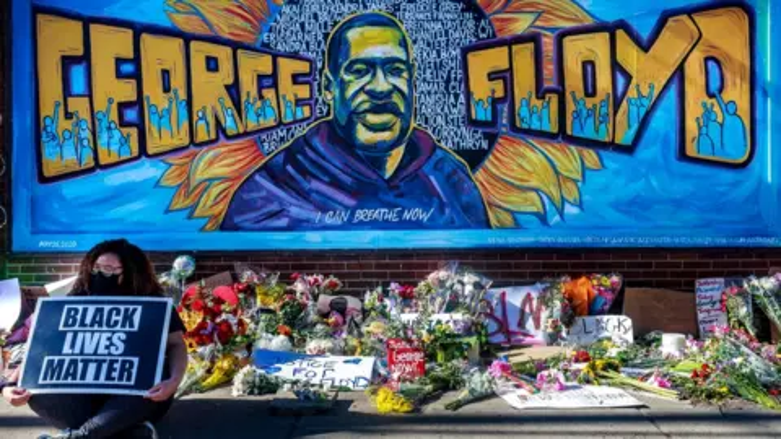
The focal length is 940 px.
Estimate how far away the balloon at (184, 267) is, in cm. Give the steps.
Opposite edges: (183, 254), (183, 280)
Actual span ≈ 23.1 cm
Apparent span = 280 − 254 = 26 px
Distance from the camera = focal length × actual span ÷ apparent span = 940 × 23.1 ÷ 26 = 835.2 cm
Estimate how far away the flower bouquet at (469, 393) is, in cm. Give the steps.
Opposite edges: (444, 406), (494, 385)
Actual span ≈ 38.4 cm
Apparent span = √((494 − 444)² + (406 − 385)²) = 54 px
Distance from the camera = focal length × actual span ÷ apparent span = 940 × 38.4 ÷ 54 = 668.4 cm
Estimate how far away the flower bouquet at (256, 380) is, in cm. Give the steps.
Opposite edges: (231, 385), (280, 382)
Actual span ≈ 35.6 cm
Apparent span = √((280 − 231)² + (385 − 382)²) = 49 px
Distance from the camera = focal length × actual span ÷ apparent span = 940 × 35.6 ÷ 49 = 682.9 cm
